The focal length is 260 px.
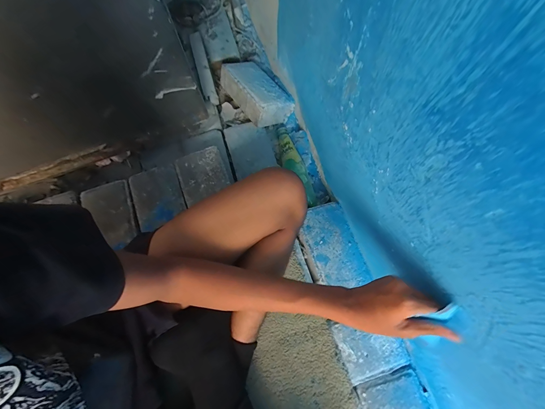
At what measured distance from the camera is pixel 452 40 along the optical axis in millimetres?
212

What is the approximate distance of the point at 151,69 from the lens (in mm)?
450

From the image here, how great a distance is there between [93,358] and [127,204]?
1.094 ft

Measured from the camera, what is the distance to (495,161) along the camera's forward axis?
207 mm

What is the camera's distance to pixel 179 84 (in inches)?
19.78

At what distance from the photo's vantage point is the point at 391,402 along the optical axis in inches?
17.22

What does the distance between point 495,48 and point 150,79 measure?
0.483m

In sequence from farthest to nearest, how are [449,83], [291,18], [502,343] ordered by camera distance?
[291,18], [502,343], [449,83]

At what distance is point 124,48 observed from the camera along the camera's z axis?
1.470 ft

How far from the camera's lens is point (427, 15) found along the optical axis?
22.7 centimetres

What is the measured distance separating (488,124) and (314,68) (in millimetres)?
360

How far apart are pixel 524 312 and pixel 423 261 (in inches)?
4.81

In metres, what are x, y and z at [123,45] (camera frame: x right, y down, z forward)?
(-0.257, -0.274, 0.440)

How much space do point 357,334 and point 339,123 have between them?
0.384 meters

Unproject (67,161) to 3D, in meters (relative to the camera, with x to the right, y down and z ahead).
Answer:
(-0.442, -0.092, 0.554)

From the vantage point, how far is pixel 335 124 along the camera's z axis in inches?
18.64

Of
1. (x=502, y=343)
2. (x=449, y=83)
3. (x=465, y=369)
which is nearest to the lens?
(x=449, y=83)

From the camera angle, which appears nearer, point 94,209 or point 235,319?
point 235,319

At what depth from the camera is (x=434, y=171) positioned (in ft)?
0.902

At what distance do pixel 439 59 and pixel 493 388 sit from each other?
0.358 m

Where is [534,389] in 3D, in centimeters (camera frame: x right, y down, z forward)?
(24.2, 17.1, 23.7)

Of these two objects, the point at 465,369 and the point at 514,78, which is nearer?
the point at 514,78

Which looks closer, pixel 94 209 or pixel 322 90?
pixel 322 90
